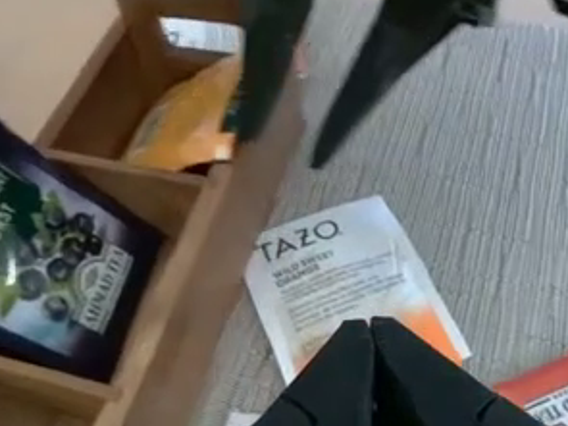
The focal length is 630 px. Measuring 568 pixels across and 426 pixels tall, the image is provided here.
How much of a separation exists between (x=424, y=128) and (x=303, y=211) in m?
0.07

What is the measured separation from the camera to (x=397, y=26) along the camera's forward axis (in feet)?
0.63

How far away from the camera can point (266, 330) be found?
232mm

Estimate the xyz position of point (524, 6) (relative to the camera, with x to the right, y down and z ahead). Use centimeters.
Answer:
(13.0, -11.1, 33.4)

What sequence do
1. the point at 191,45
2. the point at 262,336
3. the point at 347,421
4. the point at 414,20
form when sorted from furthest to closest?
the point at 191,45 → the point at 262,336 → the point at 414,20 → the point at 347,421

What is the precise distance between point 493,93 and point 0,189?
0.718ft

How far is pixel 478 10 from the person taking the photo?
186 mm

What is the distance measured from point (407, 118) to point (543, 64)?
0.260ft

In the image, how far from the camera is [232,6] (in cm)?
25.6

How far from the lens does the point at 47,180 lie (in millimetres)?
221

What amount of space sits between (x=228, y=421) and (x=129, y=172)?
0.09 metres

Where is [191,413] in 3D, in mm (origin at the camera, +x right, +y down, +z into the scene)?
(-32, 70, 216)

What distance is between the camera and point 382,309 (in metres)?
0.23

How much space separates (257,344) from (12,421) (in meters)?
0.09

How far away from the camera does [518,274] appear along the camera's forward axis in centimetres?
23.9

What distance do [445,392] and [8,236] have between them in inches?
6.67

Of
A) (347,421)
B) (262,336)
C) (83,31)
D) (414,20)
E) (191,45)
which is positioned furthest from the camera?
(83,31)

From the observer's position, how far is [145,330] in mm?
183

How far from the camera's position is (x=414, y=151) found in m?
0.28

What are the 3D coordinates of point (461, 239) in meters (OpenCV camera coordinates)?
(0.072, 0.011, 0.250)

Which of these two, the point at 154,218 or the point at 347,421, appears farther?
the point at 154,218

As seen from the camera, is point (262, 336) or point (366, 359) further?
point (262, 336)
